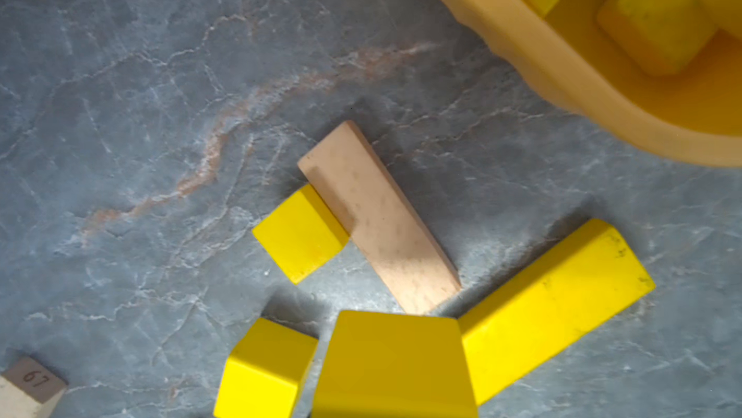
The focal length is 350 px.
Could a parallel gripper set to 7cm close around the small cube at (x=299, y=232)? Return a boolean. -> true
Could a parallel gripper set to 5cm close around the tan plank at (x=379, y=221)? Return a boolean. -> true
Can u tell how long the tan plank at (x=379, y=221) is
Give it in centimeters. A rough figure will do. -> 7cm
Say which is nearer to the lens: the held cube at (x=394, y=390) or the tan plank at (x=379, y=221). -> the held cube
